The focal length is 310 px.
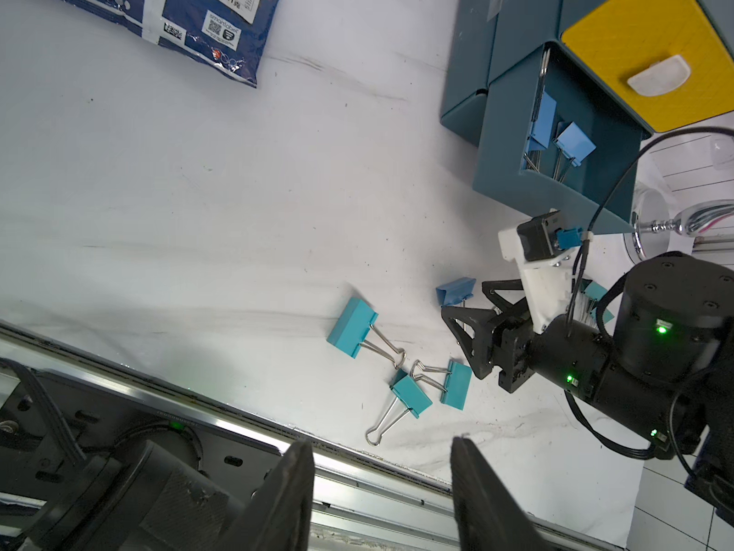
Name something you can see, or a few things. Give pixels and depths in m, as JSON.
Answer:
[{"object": "blue clip", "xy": [456, 290], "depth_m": 0.382}]

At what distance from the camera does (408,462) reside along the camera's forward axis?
369 mm

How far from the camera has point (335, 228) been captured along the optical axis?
32.6cm

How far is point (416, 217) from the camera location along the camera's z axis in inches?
14.70

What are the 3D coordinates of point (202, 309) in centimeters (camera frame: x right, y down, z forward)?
(-14.3, 2.8, 27.1)

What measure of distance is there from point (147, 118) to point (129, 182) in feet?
0.17

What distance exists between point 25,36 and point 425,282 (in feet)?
1.26

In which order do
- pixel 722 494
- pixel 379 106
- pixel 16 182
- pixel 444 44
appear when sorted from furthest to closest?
pixel 444 44 → pixel 379 106 → pixel 16 182 → pixel 722 494

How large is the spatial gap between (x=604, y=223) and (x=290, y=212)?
1.080ft

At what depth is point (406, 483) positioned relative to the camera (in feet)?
1.21

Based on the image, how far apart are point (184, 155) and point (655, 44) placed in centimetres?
38.7

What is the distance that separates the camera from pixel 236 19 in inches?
10.28

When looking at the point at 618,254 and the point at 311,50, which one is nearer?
the point at 311,50

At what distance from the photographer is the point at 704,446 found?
0.18 meters

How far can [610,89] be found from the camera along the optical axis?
0.941 feet

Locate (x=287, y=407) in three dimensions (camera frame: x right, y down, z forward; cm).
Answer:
(-7.7, 12.1, 30.4)

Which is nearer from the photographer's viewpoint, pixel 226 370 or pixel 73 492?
pixel 73 492

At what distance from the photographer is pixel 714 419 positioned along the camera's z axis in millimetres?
179
